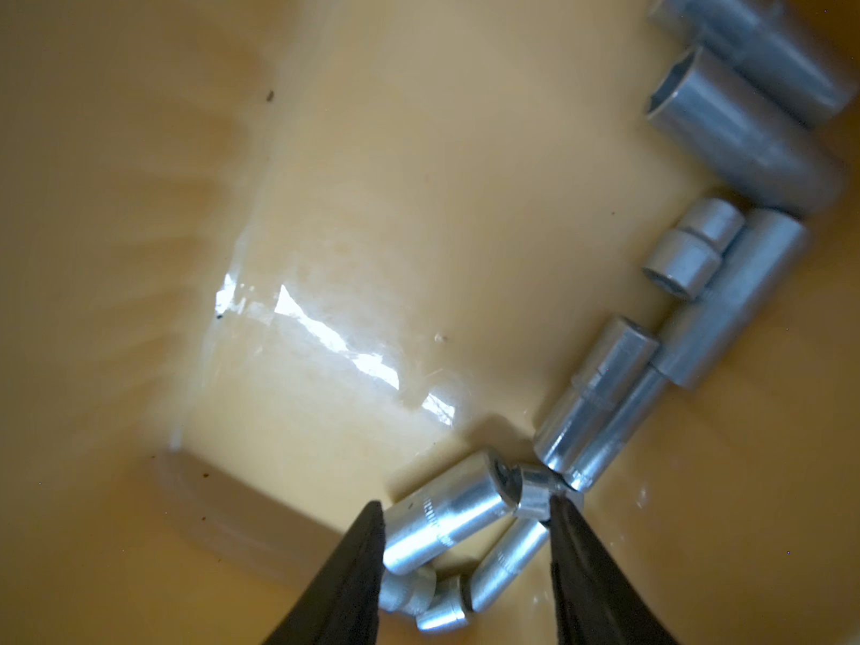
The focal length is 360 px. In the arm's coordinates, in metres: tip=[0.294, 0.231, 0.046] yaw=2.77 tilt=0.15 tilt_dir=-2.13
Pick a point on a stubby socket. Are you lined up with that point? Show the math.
Stubby socket: at (447, 524)
Spot straight below the gripper: (474, 462)
Error right in the picture ≈ -0.009 m
Error up in the picture ≈ -0.018 m
Picture right, in the arm's axes = (cos(yaw), sin(yaw)) = (cos(2.77), sin(2.77)) = (-0.932, 0.363)
Picture up, in the arm's axes = (-sin(yaw), cos(yaw)) = (-0.363, -0.932)
Move = error right × picture right + error up × picture up = -0.009 × (-0.932, 0.363) + (-0.018) × (-0.363, -0.932) = (0.015, 0.014) m
Goal = tip + move = (0.294, 0.231) + (0.015, 0.014) = (0.309, 0.245) m
Length of the move = √(0.015² + 0.014²) = 0.021 m
Lined up (within 0.02 m)? 0.021 ≥ 0.02, so no
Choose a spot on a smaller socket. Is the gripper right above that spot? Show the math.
Smaller socket: at (533, 495)
Spot straight below the gripper: (474, 462)
Error right in the picture ≈ 0.019 m
Error up in the picture ≈ -0.011 m
Picture right, in the arm's axes = (cos(yaw), sin(yaw)) = (cos(2.77), sin(2.77)) = (-0.932, 0.363)
Picture up, in the arm's axes = (-sin(yaw), cos(yaw)) = (-0.363, -0.932)
Move = error right × picture right + error up × picture up = 0.019 × (-0.932, 0.363) + (-0.011) × (-0.363, -0.932) = (-0.014, 0.017) m
Goal = tip + move = (0.294, 0.231) + (-0.014, 0.017) = (0.280, 0.248) m
Length of the move = √((-0.014)² + 0.017²) = 0.022 m
Lined up (within 0.02 m)? 0.022 ≥ 0.02, so no
